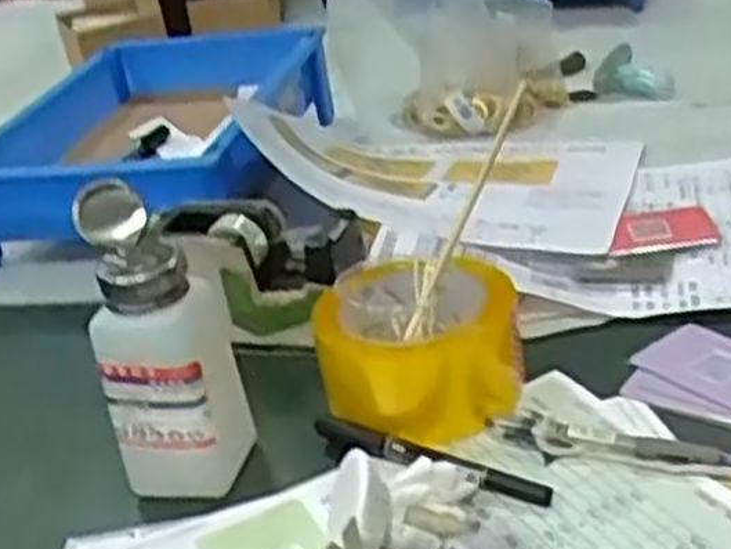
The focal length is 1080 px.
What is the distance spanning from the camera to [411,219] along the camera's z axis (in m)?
0.728

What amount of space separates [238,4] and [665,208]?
607 mm

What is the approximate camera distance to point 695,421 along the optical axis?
0.536 m

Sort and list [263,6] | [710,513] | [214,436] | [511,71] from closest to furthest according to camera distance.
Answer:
[710,513] < [214,436] < [511,71] < [263,6]

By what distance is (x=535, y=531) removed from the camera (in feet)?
1.598

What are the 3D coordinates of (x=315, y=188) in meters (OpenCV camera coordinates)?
(-0.033, -0.058, 0.735)

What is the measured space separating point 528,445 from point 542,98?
17.50 inches

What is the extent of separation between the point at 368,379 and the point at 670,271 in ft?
0.704

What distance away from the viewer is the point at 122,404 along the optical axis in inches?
20.95

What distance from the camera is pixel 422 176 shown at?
0.819m

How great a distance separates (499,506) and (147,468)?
0.580ft

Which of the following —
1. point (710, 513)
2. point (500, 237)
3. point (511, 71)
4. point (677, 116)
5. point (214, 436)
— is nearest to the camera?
point (710, 513)

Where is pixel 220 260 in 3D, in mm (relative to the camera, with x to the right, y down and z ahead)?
(-84, -8, 641)

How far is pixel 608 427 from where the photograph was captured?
0.535 meters

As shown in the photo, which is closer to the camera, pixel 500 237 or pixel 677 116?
pixel 500 237

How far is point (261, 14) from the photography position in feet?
3.851

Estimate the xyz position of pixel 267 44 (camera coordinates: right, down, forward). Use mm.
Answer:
(-80, -190, 905)

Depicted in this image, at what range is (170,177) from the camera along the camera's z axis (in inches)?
28.71

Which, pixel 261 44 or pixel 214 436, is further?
pixel 261 44

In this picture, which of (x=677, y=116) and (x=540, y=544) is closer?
(x=540, y=544)

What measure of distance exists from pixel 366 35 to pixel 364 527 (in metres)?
0.594

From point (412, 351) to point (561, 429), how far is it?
0.083 m

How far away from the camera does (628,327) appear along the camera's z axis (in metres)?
0.616
